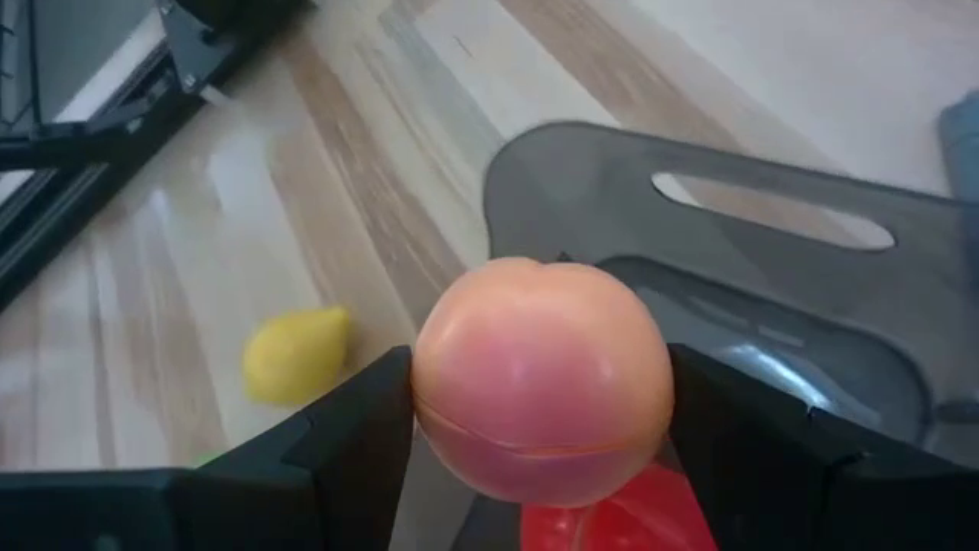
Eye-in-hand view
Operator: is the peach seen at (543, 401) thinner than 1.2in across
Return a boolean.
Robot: false
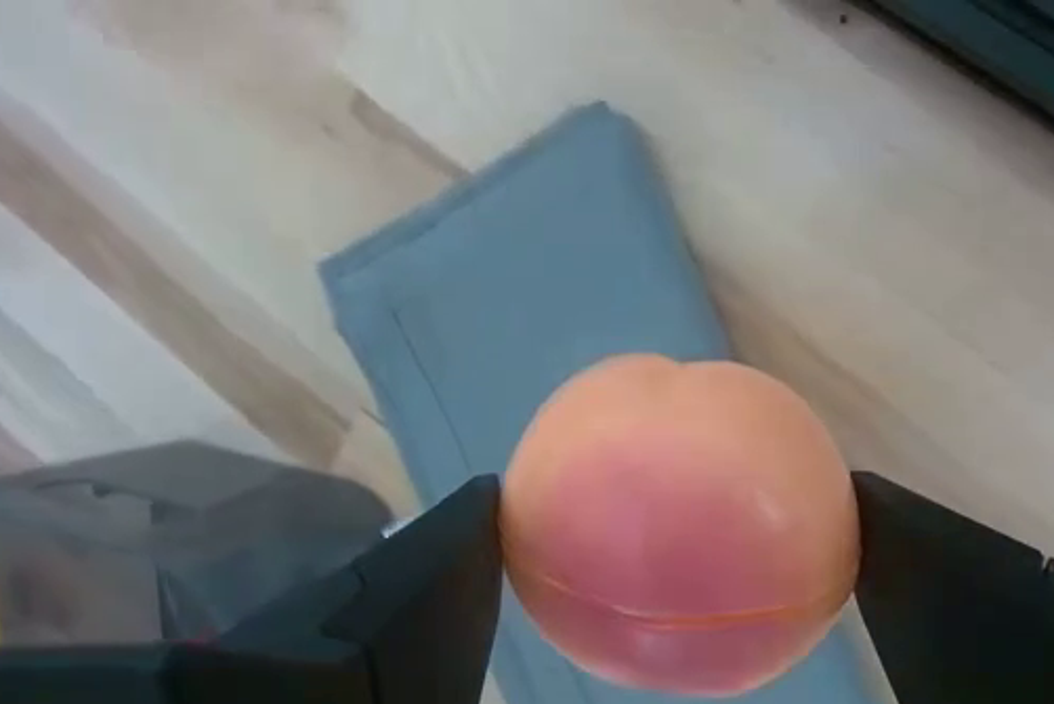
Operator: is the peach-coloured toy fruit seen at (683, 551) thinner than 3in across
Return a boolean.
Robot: true
